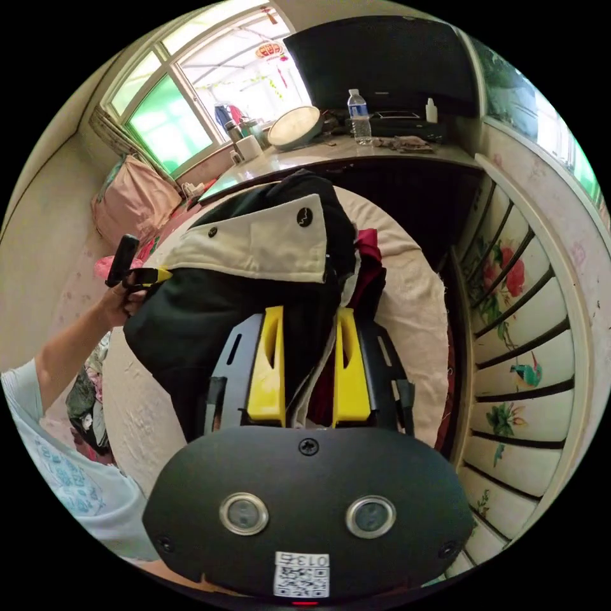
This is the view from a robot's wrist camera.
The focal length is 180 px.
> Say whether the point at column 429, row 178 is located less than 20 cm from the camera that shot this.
no
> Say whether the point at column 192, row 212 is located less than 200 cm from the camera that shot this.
yes
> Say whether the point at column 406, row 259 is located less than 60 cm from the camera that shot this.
yes
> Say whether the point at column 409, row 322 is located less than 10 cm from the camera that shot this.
no
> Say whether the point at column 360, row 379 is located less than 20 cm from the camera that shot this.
yes
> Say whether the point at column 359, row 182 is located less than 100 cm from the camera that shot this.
yes
